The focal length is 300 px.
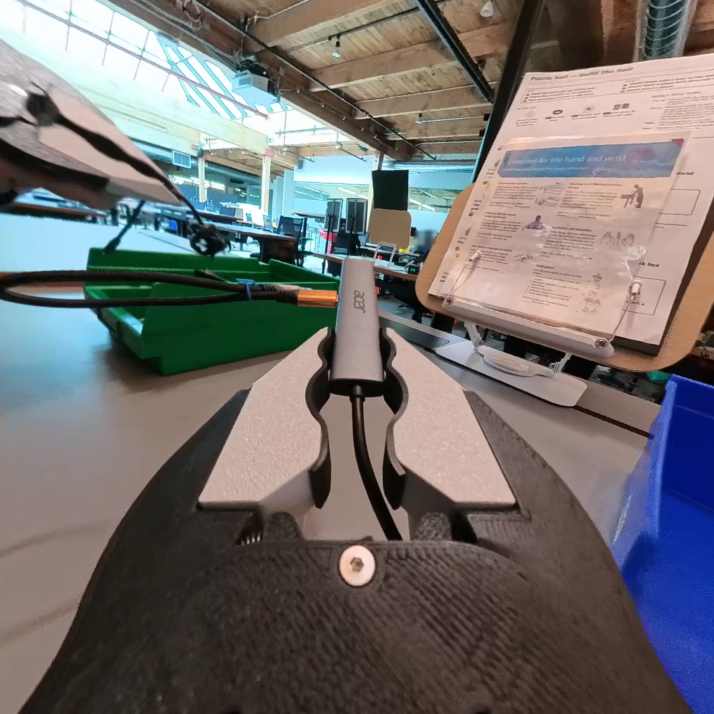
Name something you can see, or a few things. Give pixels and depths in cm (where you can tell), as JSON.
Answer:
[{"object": "black braided cable", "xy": [162, 288]}, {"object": "orange plug", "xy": [317, 298], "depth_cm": 16.0}, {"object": "blue bin", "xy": [680, 502], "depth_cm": 26.6}, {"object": "grey hub", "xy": [356, 313], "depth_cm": 14.5}]

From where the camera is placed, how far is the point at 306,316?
17.22 inches

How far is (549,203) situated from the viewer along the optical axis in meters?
0.433

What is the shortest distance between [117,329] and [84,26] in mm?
6995

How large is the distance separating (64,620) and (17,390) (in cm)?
23.0

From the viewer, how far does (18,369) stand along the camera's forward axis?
0.289 metres

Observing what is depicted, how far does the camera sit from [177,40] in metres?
3.952

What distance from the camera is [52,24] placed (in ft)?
13.684

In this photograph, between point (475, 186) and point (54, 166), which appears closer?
point (54, 166)

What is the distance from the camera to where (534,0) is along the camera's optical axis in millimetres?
671

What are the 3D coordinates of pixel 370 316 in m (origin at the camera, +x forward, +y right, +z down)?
(0.145, 0.007, -0.019)

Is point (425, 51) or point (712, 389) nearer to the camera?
point (712, 389)

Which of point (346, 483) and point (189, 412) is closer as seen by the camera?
point (346, 483)

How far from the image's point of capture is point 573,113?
461 mm

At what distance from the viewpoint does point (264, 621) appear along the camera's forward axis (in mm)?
43

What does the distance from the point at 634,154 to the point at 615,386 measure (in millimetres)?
2972

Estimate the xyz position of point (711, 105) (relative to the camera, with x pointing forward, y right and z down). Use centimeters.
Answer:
(38.2, 45.3, -32.1)

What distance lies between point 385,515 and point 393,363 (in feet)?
0.162
